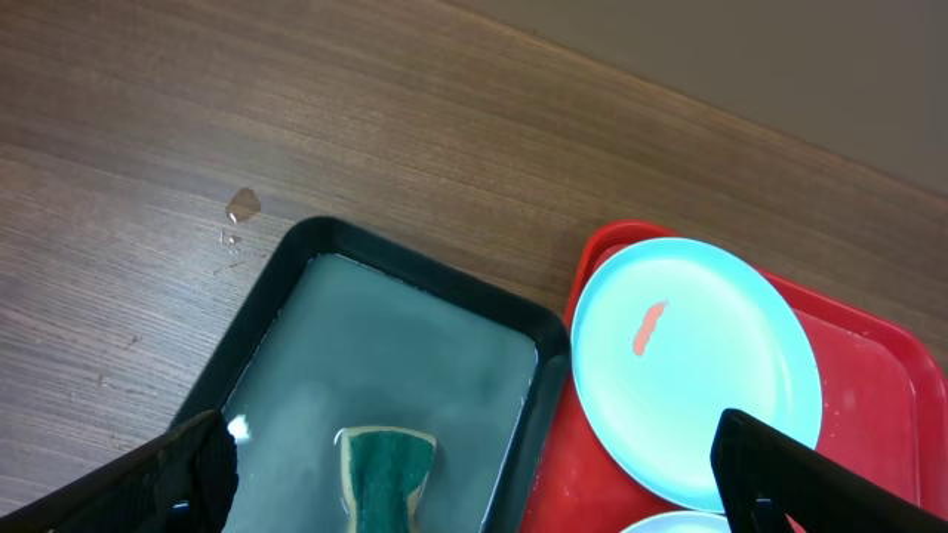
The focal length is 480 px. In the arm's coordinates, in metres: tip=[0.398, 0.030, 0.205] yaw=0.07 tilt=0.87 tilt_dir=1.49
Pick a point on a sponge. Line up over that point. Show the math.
Sponge: pixel (385, 471)
Spot straight below the gripper: (412, 457)
Error right in the image ≈ -0.015 m
Error up in the image ≈ -0.008 m
Image right, in the arm's axes = (cos(yaw), sin(yaw)) = (cos(0.07), sin(0.07)) = (0.998, 0.070)
Image up, in the arm's axes = (-sin(yaw), cos(yaw)) = (-0.070, 0.998)
Move = error right × image right + error up × image up = -0.015 × (0.998, 0.070) + (-0.008) × (-0.070, 0.998) = (-0.014, -0.009) m
Goal = tip + move = (0.398, 0.030) + (-0.014, -0.009) = (0.384, 0.021) m
Distance to move = √((-0.014)² + (-0.009)²) = 0.017 m
Lined up to begin with (within 0.02 m)? 0.017 < 0.02, so yes
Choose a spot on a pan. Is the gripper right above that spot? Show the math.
Pan: pixel (415, 264)
Spot straight below the gripper: (412, 457)
Error right in the image ≈ -0.004 m
Error up in the image ≈ 0.117 m
Image right, in the arm's axes = (cos(yaw), sin(yaw)) = (cos(0.07), sin(0.07)) = (0.998, 0.070)
Image up, in the arm's axes = (-sin(yaw), cos(yaw)) = (-0.070, 0.998)
Move = error right × image right + error up × image up = -0.004 × (0.998, 0.070) + 0.117 × (-0.070, 0.998) = (-0.012, 0.116) m
Goal = tip + move = (0.398, 0.030) + (-0.012, 0.116) = (0.386, 0.146) m
Distance to move = √((-0.012)² + 0.116²) = 0.117 m
Lined up (within 0.02 m)? 0.117 ≥ 0.02, so no
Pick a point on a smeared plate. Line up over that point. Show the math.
Smeared plate: pixel (711, 370)
Spot straight below the gripper: (412, 457)
Error right in the image ≈ 0.213 m
Error up in the image ≈ 0.059 m
Image right, in the arm's axes = (cos(yaw), sin(yaw)) = (cos(0.07), sin(0.07)) = (0.998, 0.070)
Image up, in the arm's axes = (-sin(yaw), cos(yaw)) = (-0.070, 0.998)
Move = error right × image right + error up × image up = 0.213 × (0.998, 0.070) + 0.059 × (-0.070, 0.998) = (0.208, 0.074) m
Goal = tip + move = (0.398, 0.030) + (0.208, 0.074) = (0.606, 0.104) m
Distance to move = √(0.208² + 0.074²) = 0.221 m
Lined up to begin with (within 0.02 m)? 0.221 ≥ 0.02, so no
